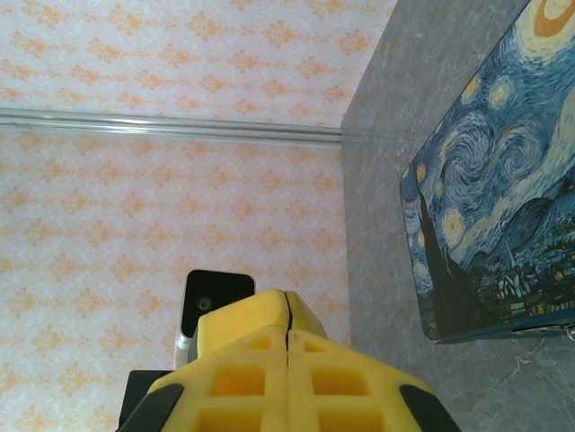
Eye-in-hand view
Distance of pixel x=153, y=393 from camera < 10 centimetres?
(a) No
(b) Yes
b
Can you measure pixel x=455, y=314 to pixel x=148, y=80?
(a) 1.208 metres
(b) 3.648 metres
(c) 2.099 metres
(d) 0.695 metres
d
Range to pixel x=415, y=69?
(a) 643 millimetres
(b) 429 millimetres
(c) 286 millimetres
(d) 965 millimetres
b
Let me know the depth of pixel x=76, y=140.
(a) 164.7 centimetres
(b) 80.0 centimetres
b
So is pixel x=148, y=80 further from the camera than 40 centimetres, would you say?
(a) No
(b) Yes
b
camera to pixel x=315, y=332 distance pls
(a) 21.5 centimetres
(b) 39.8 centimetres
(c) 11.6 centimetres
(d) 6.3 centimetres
c
